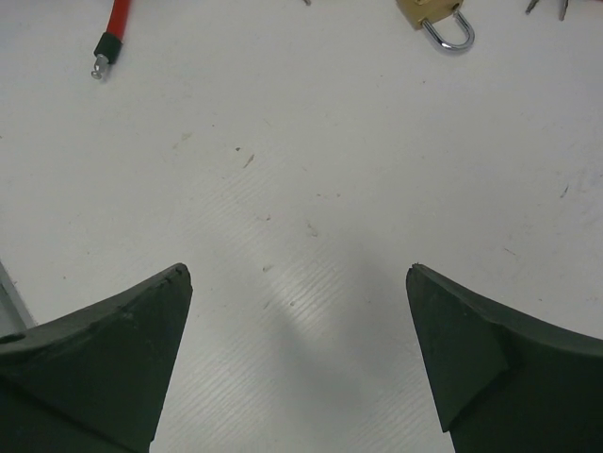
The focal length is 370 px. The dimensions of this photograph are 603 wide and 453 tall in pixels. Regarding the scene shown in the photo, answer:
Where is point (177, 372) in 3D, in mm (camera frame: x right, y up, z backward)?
(-101, -115, -292)

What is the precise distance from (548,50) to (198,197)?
13.39 inches

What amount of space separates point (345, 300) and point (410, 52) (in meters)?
0.235

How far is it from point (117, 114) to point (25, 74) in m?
0.120

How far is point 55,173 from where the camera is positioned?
34.7cm

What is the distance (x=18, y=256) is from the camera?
1.084ft

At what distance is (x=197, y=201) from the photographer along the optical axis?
0.325 m

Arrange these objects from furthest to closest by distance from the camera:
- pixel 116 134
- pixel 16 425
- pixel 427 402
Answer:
pixel 116 134 > pixel 427 402 > pixel 16 425

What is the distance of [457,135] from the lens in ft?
1.034

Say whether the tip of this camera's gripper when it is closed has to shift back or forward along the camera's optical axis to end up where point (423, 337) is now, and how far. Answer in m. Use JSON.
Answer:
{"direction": "back", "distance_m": 0.018}

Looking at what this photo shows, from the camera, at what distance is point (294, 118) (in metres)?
0.335

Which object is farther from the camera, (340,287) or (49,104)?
(49,104)

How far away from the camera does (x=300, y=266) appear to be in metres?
0.302

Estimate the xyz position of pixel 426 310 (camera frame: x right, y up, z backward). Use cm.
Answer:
(4.3, -2.8, -12.8)

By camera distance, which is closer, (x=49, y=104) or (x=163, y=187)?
(x=163, y=187)

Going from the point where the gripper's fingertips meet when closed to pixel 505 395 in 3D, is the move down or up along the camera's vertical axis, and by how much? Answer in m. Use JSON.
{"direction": "down", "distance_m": 0.019}

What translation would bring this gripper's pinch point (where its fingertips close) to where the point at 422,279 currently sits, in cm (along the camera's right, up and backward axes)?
(4.5, -0.1, 1.7)

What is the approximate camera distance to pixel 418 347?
279mm

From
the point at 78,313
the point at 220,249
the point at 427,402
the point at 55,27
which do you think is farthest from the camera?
the point at 55,27

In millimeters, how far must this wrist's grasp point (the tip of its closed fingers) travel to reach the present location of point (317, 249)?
156

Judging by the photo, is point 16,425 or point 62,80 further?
point 62,80

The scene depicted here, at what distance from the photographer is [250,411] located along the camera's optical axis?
0.919 ft

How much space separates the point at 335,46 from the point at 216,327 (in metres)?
0.278

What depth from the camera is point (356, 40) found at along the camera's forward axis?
0.347m

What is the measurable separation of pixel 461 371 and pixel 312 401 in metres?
0.202

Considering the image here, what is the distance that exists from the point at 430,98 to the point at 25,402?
1.121 ft

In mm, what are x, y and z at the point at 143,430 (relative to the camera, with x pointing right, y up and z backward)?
(-46, -59, -106)
